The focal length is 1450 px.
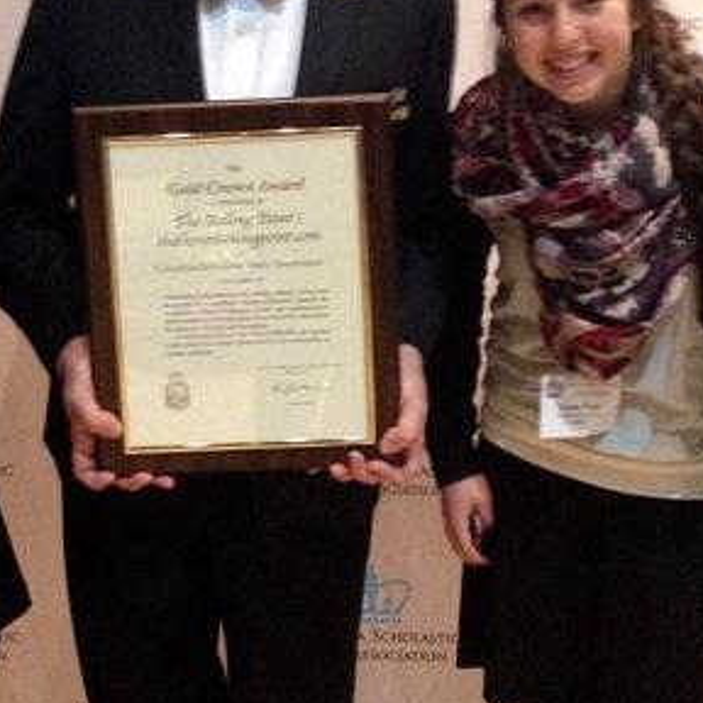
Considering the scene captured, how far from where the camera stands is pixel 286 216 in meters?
1.80

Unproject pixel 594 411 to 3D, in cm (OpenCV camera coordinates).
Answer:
(31, 8, 188)

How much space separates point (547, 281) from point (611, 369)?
5.4 inches

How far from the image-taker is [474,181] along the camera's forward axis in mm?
1885

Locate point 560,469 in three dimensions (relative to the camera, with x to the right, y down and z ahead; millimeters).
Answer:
(275, 155, 1927)

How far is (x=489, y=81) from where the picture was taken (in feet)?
6.29

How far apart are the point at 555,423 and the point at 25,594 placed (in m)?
0.84

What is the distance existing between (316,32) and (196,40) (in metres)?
0.16

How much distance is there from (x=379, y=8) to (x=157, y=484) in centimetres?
71

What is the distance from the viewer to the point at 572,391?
189cm

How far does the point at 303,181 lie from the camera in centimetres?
178

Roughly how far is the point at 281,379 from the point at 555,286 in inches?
14.4

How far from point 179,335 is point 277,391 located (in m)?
0.14

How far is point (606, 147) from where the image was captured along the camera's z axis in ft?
5.85

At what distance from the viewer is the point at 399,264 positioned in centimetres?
198

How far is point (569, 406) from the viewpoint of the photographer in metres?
1.89

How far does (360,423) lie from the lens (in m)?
1.86

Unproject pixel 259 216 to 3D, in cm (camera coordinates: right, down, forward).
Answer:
(-11, -17, 180)
